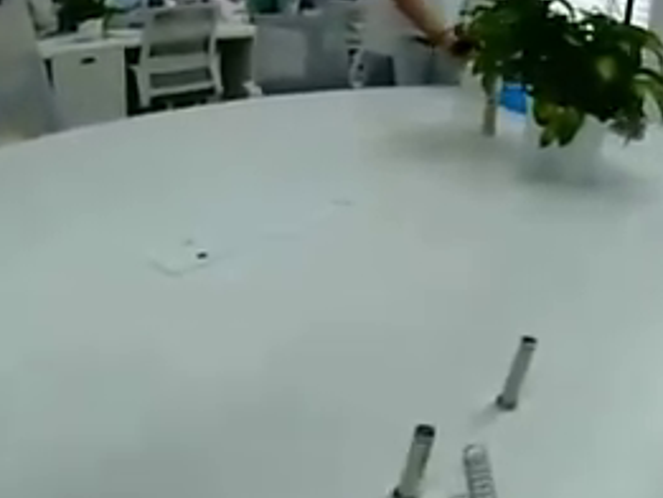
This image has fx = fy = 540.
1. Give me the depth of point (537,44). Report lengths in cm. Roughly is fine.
76 cm
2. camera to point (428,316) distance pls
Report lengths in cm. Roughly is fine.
46 cm
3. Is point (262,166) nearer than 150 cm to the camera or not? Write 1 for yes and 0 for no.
1
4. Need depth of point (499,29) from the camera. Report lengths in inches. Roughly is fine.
31 in
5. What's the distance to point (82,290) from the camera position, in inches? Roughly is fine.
18 in
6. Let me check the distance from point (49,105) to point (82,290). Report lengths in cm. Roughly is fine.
93 cm
